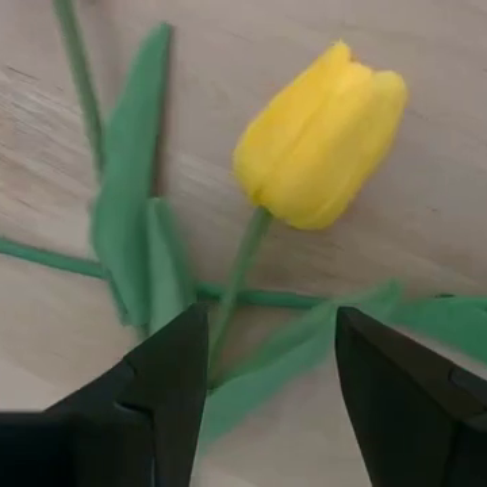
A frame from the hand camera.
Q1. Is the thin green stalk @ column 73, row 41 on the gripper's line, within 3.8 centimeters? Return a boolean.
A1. False

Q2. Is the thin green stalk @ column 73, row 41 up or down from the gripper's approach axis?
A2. up

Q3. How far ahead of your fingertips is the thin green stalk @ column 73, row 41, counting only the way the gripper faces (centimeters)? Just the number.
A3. 5.4

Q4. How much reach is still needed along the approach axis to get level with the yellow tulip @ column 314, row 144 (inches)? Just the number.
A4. 0.2

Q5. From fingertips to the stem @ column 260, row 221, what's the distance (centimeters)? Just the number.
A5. 3.5

